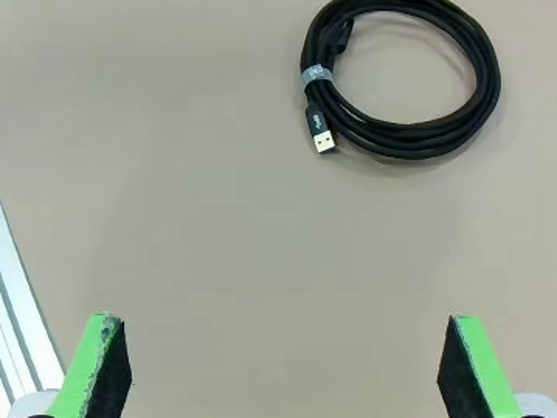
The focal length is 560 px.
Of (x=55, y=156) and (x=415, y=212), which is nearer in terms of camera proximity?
(x=415, y=212)

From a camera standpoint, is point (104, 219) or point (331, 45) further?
point (331, 45)

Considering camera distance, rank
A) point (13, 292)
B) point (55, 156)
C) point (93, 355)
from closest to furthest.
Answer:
point (93, 355) → point (55, 156) → point (13, 292)

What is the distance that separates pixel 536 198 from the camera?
35.5cm

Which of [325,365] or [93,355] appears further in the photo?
[325,365]

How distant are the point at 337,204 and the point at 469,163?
3.81 inches

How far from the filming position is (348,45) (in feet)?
1.341

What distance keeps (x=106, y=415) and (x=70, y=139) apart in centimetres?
30.6

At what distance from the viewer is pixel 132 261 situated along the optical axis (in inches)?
13.57

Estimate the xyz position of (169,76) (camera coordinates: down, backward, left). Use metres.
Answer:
(-0.098, -0.402, 0.080)

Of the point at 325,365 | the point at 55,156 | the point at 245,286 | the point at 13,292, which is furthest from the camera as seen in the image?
the point at 13,292

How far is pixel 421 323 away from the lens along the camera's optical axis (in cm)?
32.4

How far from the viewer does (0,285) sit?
0.490 metres

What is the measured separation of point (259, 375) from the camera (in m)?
0.314

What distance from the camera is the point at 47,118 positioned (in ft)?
1.285

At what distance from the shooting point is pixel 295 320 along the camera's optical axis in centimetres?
32.7

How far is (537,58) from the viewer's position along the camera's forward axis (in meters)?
0.403

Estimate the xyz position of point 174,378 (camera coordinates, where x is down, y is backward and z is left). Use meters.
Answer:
(0.099, -0.314, 0.061)

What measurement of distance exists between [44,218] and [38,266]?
0.113 feet

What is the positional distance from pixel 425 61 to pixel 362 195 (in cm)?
12.4

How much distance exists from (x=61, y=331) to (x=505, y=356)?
10.80 inches

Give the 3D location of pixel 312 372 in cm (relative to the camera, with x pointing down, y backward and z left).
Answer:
(9.4, -31.4, -2.0)

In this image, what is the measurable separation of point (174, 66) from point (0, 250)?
264 mm
